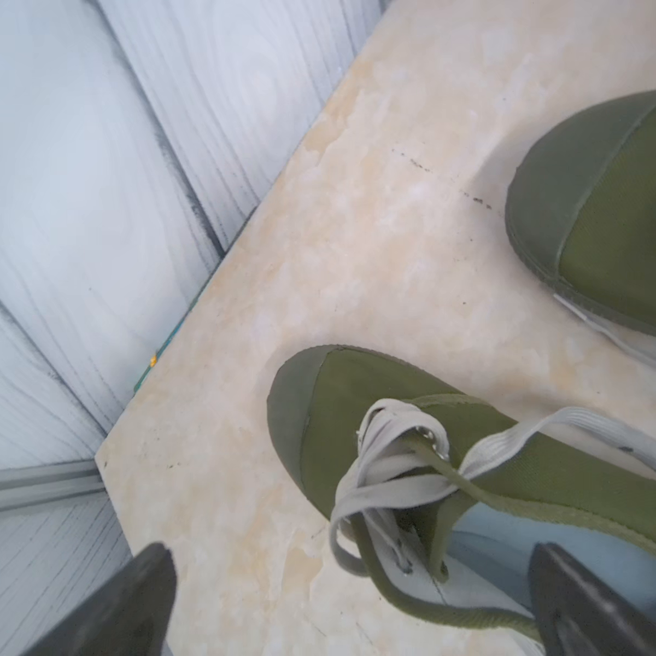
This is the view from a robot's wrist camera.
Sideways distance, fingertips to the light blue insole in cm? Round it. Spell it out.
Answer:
eleven centimetres to the right
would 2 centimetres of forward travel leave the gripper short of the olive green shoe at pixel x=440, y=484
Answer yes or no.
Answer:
yes
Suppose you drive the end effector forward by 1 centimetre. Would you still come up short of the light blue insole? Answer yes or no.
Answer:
yes
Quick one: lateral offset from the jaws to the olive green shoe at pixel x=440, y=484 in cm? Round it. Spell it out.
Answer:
four centimetres to the right
